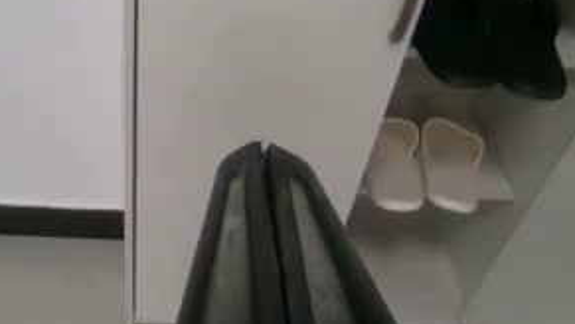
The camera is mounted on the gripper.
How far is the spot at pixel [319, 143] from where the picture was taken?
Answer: 51.2 centimetres
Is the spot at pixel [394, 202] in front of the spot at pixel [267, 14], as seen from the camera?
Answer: nope
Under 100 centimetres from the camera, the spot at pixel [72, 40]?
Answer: yep
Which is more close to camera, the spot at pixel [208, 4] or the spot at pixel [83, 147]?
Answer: the spot at pixel [208, 4]
